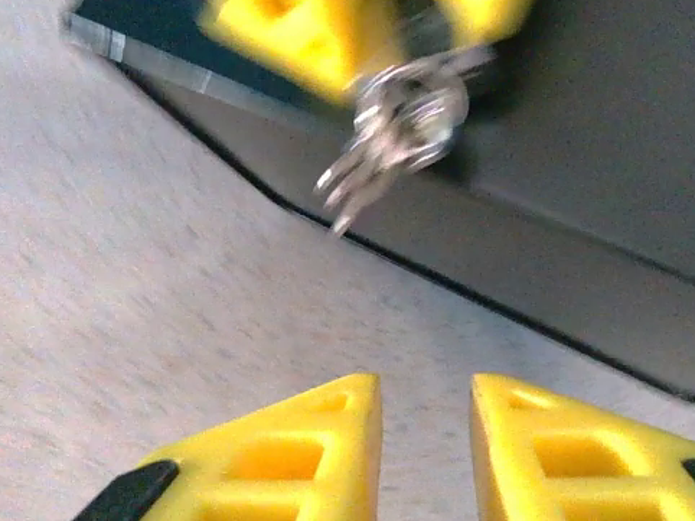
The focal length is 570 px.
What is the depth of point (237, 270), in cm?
31.1
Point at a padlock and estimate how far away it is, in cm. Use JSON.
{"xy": [418, 26], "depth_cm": 12.2}
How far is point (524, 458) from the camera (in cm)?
6.4
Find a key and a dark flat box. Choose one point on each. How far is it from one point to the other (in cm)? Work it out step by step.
Key: pixel (394, 129), depth ≈ 12.6 cm
Dark flat box: pixel (661, 172), depth ≈ 12.5 cm
Offset across the image ≈ 6.0 cm
Depth offset = 12.6 − 12.5 = 0.1 cm
Straight-line distance = √(offset across the image² + depth offset²) = √(6.0² + 0.1²) = 6.0 cm
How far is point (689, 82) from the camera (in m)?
0.127
